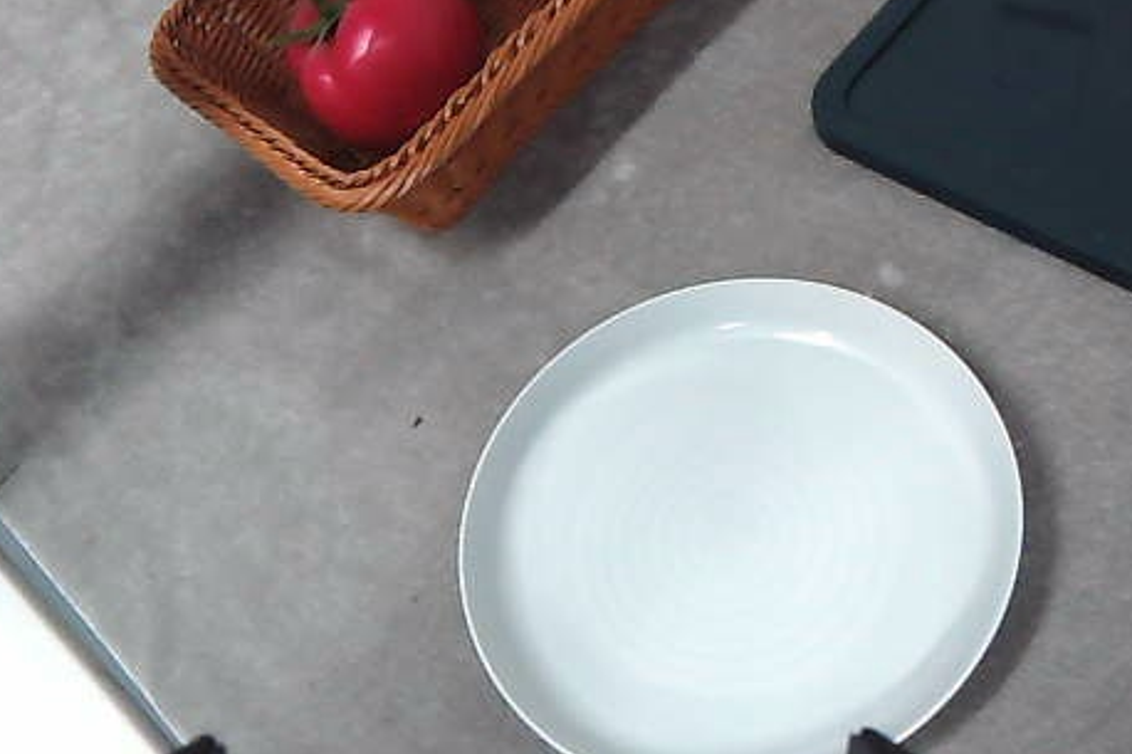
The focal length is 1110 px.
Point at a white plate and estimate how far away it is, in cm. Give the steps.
Location: (742, 532)
Endpoints: (489, 678), (989, 397)
Span in the image = sqrt((989 - 489)^2 + (678 - 397)^2) = 574 px
Actual span ≈ 18.5 cm
Distance from the camera = focal length * actual span / span in the image = 1110 * 18.5 / 574 = 35.8 cm
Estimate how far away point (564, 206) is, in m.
0.471
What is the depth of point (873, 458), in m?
0.372
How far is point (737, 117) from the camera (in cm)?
45.8
